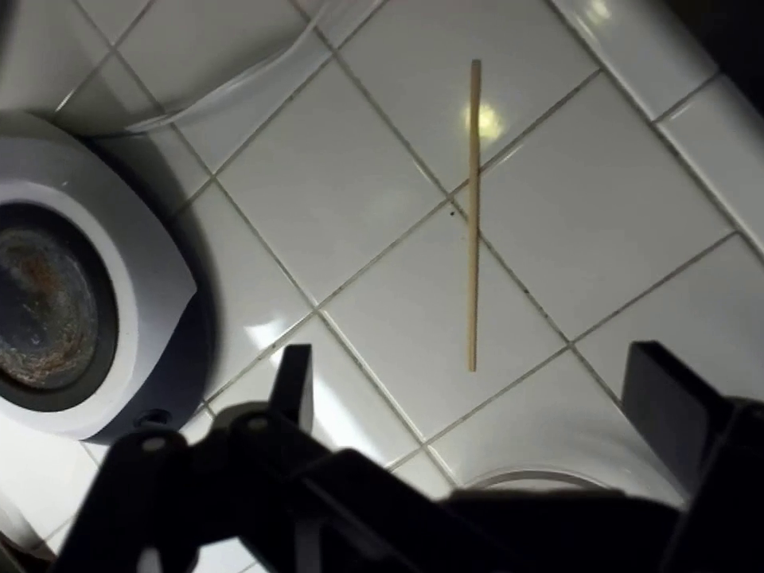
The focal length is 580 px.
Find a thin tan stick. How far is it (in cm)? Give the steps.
Position in the image: (475, 64)
Endpoints: (472, 372), (475, 60)
Size in pixels = sqrt((475 - 472)**2 + (372 - 60)**2) = 312 px
Actual size ~ 18.1 cm
Distance = focal length * actual size / size in pixels = 580 * 18.1 / 312 = 33.6 cm
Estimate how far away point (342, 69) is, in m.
0.35
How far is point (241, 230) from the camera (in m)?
0.39
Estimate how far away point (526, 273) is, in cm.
33.7
